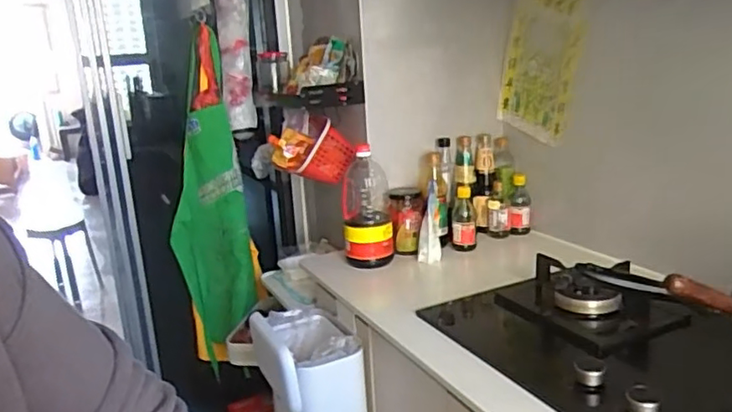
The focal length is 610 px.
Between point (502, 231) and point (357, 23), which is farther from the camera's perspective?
point (357, 23)

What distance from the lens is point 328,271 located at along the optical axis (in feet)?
5.10

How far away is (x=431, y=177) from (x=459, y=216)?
0.12 metres

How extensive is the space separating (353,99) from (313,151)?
0.555 ft

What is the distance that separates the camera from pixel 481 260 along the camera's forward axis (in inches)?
58.77

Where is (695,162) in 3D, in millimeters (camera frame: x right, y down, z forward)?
(681, -89, 1255)

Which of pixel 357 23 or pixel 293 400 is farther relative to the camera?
pixel 357 23

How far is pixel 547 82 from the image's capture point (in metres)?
1.48

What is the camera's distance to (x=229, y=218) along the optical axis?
1.74 metres

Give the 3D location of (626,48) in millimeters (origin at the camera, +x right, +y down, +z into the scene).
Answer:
(558, -337, 1298)

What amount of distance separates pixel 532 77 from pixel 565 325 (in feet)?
2.32

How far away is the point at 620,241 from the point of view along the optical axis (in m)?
1.42

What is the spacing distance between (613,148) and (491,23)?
48.9 centimetres

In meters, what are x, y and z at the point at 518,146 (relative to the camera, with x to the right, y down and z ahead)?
(0.396, -0.155, 1.573)

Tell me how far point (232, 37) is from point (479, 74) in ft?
2.32

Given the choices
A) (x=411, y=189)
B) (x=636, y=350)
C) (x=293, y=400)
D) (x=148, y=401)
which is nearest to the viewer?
(x=148, y=401)

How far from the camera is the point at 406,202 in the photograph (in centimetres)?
145.8

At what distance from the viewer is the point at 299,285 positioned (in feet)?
5.44

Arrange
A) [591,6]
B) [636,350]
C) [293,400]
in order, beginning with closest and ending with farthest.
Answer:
[636,350] < [293,400] < [591,6]

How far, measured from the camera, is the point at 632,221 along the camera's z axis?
1.39m

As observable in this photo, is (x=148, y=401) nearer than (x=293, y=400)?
Yes

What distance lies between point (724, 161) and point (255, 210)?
4.647 ft

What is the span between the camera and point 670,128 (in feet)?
4.20
